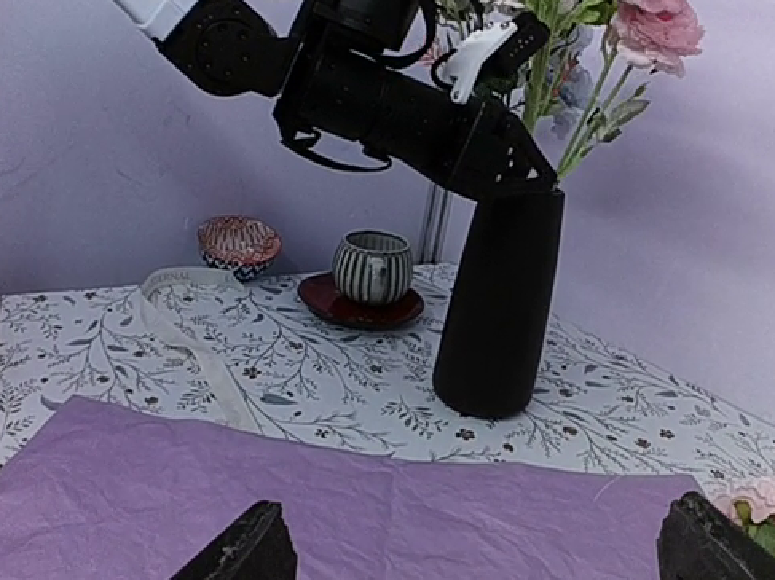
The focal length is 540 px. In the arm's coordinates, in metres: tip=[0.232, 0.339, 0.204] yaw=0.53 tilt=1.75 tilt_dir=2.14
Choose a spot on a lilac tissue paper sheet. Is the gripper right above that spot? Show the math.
Lilac tissue paper sheet: at (412, 548)
Going straight down, the gripper lands: below the picture
Offset right in the picture ≈ -0.006 m
Offset up in the picture ≈ 0.179 m
Picture right, in the arm's axes = (cos(yaw), sin(yaw)) = (cos(0.53), sin(0.53)) = (0.863, 0.506)
Picture up, in the arm's axes = (-sin(yaw), cos(yaw)) = (-0.506, 0.863)
Move = offset right * picture right + offset up * picture up = -0.006 * (0.863, 0.506) + 0.179 * (-0.506, 0.863) = (-0.096, 0.151) m
New position = tip + move = (0.232, 0.339) + (-0.096, 0.151) = (0.136, 0.490) m
Length of the move = sqrt((-0.096)^2 + 0.151^2) = 0.179 m
Lined up (within 0.02 m)? 0.179 >= 0.02, so no
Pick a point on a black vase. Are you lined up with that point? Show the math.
Black vase: at (496, 319)
Going straight down, the gripper lands: below the picture
Offset right in the picture ≈ 0.037 m
Offset up in the picture ≈ 0.357 m
Picture right, in the arm's axes = (cos(yaw), sin(yaw)) = (cos(0.53), sin(0.53)) = (0.863, 0.506)
Picture up, in the arm's axes = (-sin(yaw), cos(yaw)) = (-0.506, 0.863)
Move = offset right * picture right + offset up * picture up = 0.037 * (0.863, 0.506) + 0.357 * (-0.506, 0.863) = (-0.149, 0.327) m
New position = tip + move = (0.232, 0.339) + (-0.149, 0.327) = (0.083, 0.666) m
Length of the move = sqrt((-0.149)^2 + 0.327^2) = 0.359 m
Lined up (within 0.02 m)? 0.359 >= 0.02, so no
